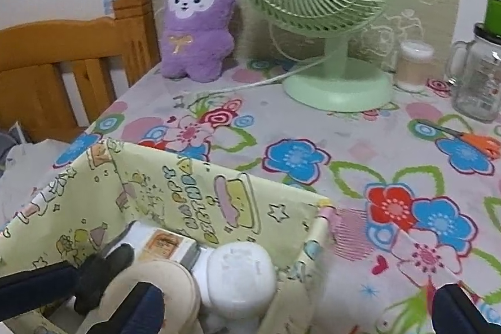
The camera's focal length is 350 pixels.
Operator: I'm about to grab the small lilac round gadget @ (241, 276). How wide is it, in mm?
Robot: 45 mm
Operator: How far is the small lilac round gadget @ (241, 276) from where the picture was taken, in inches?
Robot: 8.4 in
